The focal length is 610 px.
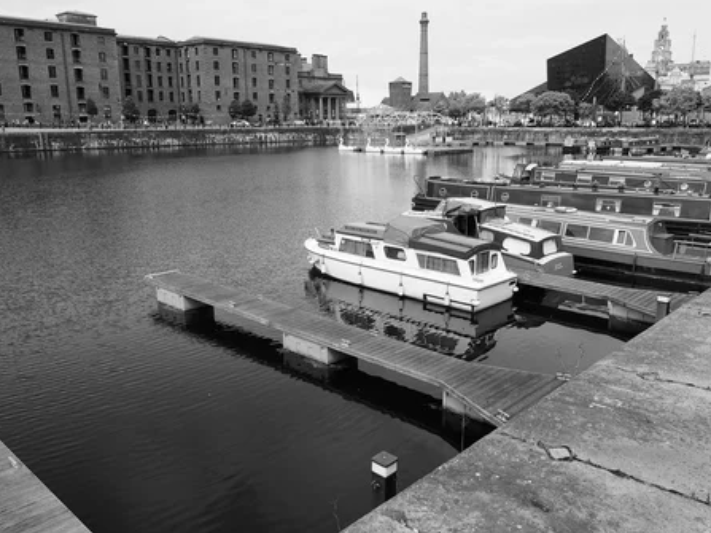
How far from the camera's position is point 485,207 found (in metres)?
33.5

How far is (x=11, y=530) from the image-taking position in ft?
36.2

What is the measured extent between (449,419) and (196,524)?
25.7 feet

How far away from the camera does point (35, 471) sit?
50.9ft

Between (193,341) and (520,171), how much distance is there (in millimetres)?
41987

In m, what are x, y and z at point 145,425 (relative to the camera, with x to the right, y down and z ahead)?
(-6.12, 4.65, 17.66)

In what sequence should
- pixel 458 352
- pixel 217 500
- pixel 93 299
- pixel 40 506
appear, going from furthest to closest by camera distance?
pixel 93 299 > pixel 458 352 > pixel 217 500 > pixel 40 506

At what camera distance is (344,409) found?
1876 cm

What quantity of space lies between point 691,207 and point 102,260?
35720 millimetres

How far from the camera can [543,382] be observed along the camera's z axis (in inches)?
672

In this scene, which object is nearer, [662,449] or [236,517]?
[662,449]

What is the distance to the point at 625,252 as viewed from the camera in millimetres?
33835

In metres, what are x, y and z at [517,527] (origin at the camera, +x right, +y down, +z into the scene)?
(2.07, 3.33, 7.62)

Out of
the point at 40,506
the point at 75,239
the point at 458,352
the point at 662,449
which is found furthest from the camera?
the point at 75,239

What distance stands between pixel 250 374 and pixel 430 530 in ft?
47.2

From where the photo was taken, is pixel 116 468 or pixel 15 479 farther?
pixel 116 468

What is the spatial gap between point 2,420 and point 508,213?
30.4m

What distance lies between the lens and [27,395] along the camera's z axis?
1951 centimetres

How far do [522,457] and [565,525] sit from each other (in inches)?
67.0

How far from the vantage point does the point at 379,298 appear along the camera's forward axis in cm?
2944

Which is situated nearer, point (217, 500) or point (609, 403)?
point (609, 403)

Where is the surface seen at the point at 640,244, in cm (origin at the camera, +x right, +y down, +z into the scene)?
(1589, -123, 3355)

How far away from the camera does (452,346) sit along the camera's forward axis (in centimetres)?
2417
